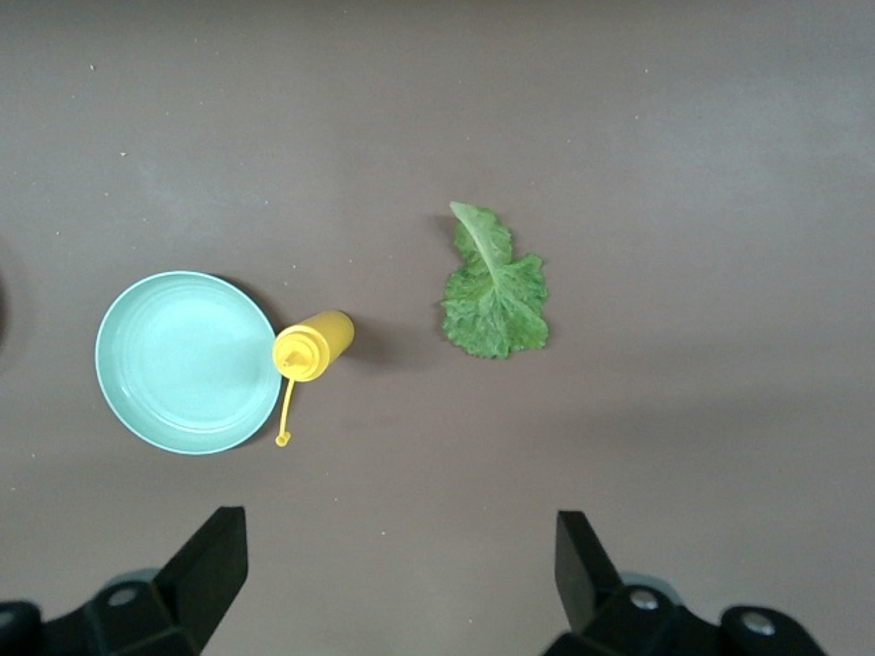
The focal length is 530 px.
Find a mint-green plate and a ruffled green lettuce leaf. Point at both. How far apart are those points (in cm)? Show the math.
Mint-green plate: at (186, 360), depth ≈ 57.4 cm
Ruffled green lettuce leaf: at (495, 294), depth ≈ 54.5 cm
Offset in the image plane ≈ 34.0 cm
Depth offset = 57.4 - 54.5 = 2.9 cm
Total distance = sqrt(offset in the image plane^2 + depth offset^2) = sqrt(34.0^2 + 2.9^2) = 34.1 cm
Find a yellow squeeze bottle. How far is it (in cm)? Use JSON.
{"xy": [315, 345], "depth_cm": 42.3}
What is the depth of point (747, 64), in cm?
52.7
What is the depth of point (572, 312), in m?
0.57
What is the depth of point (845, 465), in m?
0.59
